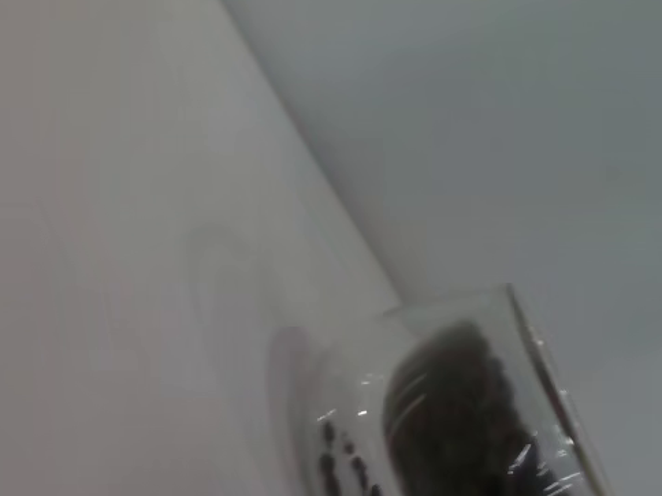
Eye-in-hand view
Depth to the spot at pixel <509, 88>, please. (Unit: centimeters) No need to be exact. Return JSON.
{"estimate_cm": 49}
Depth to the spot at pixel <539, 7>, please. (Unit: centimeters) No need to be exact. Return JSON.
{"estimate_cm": 46}
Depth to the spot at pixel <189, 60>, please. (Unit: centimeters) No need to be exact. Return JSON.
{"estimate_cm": 35}
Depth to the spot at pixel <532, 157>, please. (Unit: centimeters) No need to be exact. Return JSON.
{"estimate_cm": 51}
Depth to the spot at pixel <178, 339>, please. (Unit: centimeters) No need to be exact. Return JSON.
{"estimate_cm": 22}
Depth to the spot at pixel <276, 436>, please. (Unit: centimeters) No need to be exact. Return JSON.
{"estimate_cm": 25}
